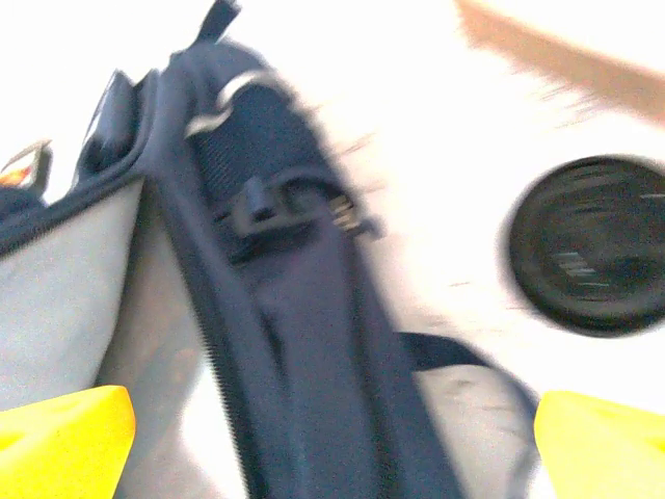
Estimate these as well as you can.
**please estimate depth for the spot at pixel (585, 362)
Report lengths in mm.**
194 mm

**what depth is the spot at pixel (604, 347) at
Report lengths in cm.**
19.2 cm

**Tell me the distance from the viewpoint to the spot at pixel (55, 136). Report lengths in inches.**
23.6 in

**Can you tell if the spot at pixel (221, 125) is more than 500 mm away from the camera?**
no

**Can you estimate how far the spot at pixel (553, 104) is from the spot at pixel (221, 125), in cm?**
19.1 cm

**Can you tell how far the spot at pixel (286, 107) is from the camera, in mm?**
249 mm

